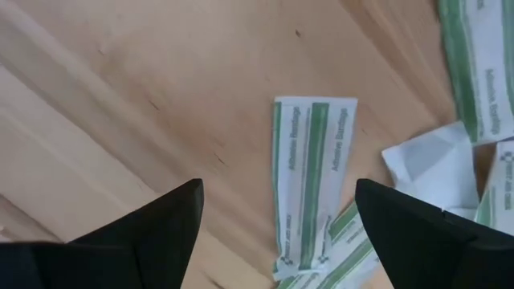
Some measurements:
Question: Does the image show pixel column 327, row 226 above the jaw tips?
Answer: no

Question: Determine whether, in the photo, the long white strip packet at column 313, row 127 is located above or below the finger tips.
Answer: above

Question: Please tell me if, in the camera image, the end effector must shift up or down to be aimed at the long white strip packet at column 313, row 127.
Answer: up

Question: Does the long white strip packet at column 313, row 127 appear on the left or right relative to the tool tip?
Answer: right

